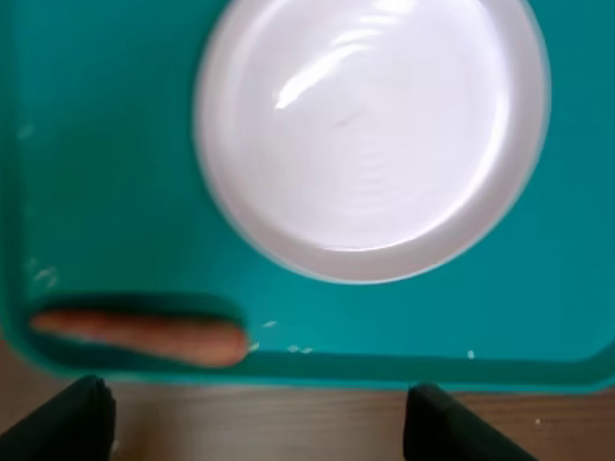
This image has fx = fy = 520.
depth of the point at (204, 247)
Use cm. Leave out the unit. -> 30.2
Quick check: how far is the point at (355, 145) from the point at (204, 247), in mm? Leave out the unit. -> 106
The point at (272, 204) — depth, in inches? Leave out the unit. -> 11.7
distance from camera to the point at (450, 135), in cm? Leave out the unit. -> 30.4
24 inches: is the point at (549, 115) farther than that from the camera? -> Nope
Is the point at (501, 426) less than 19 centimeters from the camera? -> Nope
